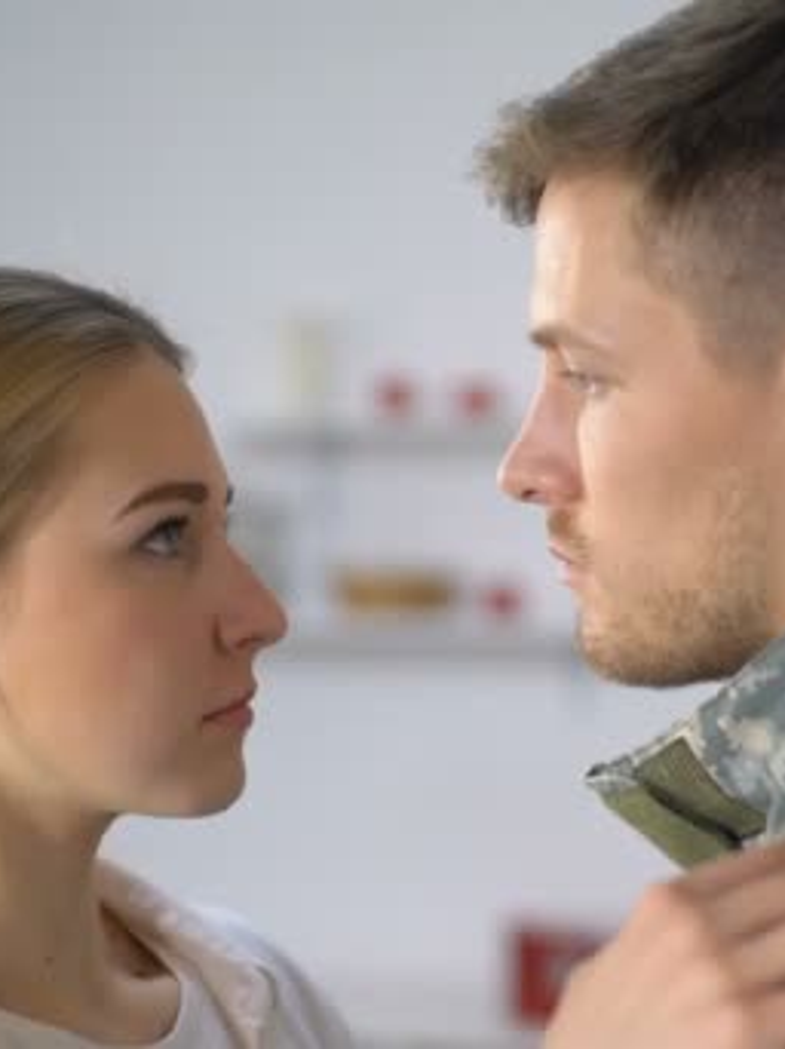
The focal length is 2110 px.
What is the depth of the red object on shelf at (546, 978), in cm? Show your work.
Edges: (539, 922), (539, 1029)
Actual size ≈ 24.3 cm
Apparent size = 1029 − 922 = 107 px
Distance = focal length × actual size ÷ apparent size = 2110 × 24.3 ÷ 107 = 479.2 cm
